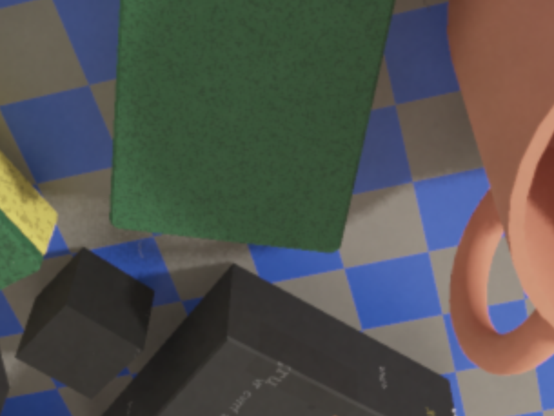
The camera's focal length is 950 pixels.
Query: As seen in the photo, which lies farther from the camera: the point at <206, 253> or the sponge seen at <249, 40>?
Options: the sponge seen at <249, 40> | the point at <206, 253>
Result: the point at <206, 253>
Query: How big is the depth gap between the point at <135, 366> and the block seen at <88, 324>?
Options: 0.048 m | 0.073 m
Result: 0.048 m
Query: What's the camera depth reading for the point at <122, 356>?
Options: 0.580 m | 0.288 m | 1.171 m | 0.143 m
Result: 0.288 m
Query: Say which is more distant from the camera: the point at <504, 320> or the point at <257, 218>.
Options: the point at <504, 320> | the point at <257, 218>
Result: the point at <504, 320>
